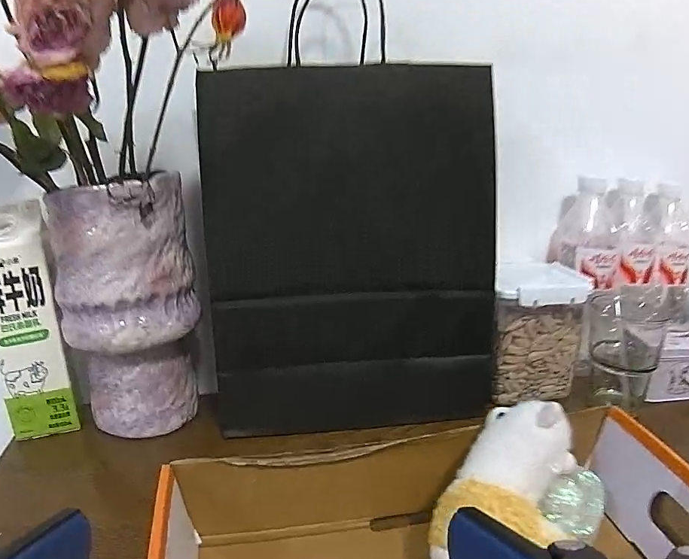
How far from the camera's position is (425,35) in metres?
0.55

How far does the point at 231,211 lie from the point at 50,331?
0.21 metres

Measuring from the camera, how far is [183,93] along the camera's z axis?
0.52 m

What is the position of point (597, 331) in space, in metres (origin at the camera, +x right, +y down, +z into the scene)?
(0.260, 0.044, 0.534)

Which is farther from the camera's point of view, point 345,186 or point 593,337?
point 593,337

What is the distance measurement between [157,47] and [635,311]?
57.5cm

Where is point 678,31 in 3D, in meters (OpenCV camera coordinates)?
(0.433, -0.334, 0.582)

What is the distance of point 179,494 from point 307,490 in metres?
0.09

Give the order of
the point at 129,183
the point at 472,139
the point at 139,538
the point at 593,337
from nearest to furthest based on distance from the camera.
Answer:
the point at 139,538
the point at 129,183
the point at 472,139
the point at 593,337

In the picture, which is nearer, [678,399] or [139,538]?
[139,538]

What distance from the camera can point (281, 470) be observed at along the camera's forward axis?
344 mm

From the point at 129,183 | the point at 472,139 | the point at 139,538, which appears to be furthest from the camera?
the point at 472,139

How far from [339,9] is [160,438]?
462 mm

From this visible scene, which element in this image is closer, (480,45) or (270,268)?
(270,268)

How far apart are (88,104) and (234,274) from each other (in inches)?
7.32

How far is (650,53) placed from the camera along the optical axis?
58.5 centimetres

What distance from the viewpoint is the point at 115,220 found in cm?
43.0

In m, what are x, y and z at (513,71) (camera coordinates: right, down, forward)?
(0.189, -0.233, 0.572)

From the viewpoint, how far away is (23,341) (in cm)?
46.5

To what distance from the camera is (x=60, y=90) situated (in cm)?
33.5

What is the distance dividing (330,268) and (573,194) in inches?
12.72

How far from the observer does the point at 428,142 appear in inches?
18.30

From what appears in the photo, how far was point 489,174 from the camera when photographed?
0.47 metres
